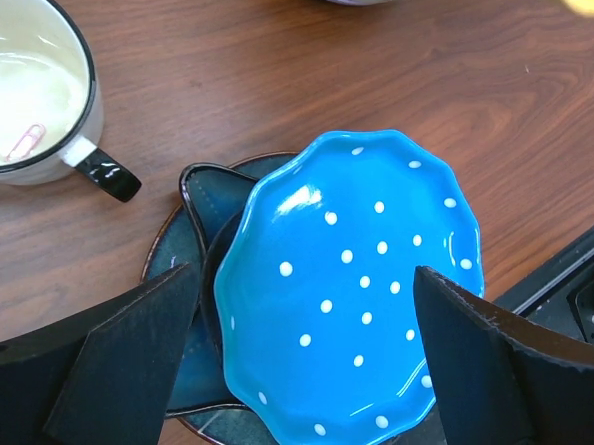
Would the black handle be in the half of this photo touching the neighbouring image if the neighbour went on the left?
yes
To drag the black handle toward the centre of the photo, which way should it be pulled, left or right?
right
